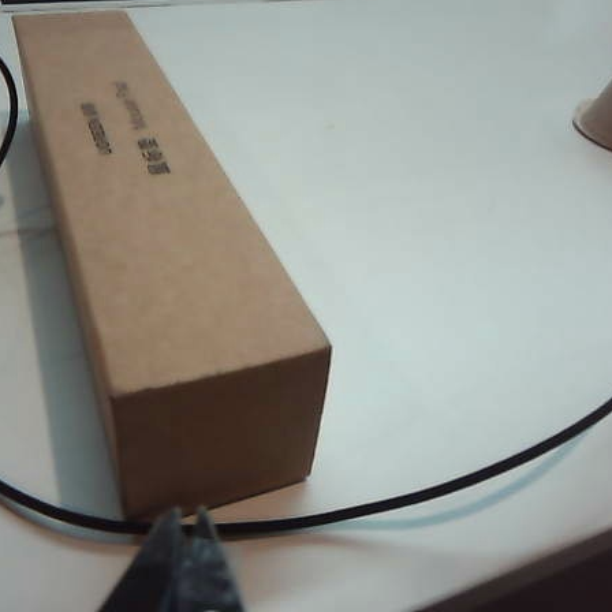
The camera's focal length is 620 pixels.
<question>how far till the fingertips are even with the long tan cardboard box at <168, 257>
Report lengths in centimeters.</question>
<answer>About 11.9 centimeters.</answer>
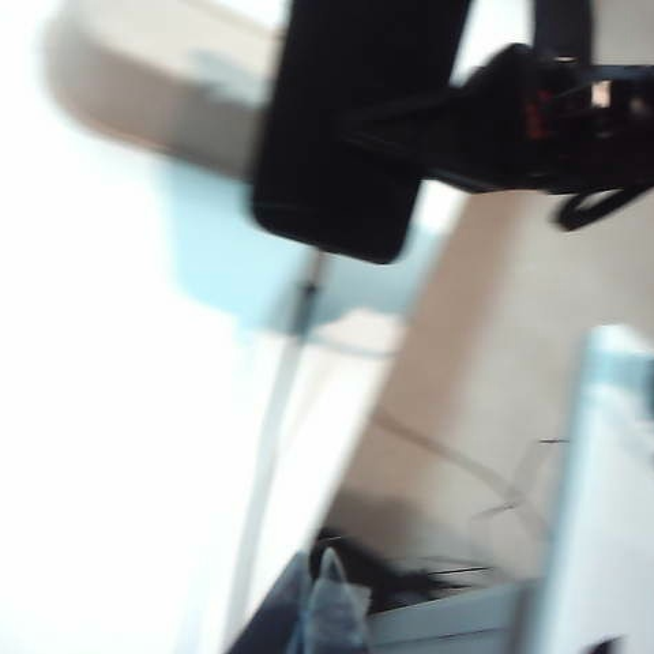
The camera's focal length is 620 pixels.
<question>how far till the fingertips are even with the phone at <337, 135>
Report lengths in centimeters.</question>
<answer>About 22.0 centimeters.</answer>
